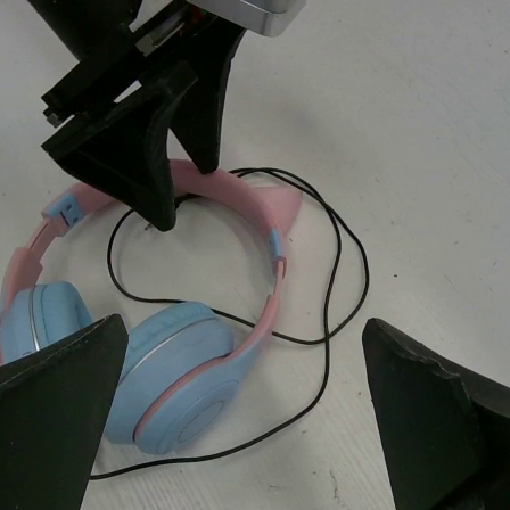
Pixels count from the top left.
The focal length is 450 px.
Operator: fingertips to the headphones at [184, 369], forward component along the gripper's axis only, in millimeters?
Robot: 28 mm
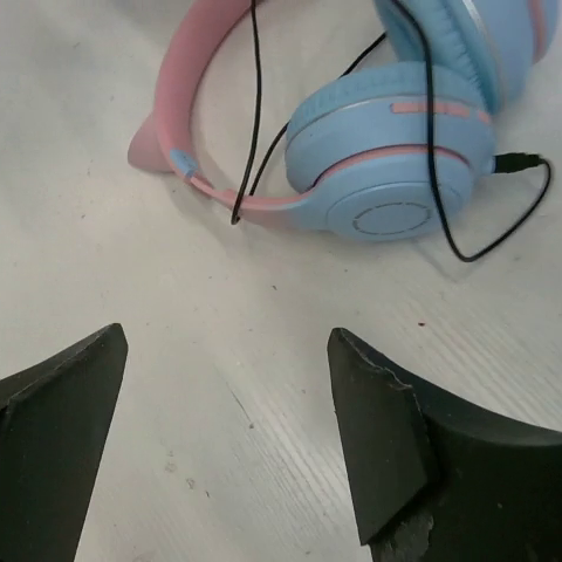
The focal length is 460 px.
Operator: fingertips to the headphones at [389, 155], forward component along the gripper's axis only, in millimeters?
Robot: 68 mm
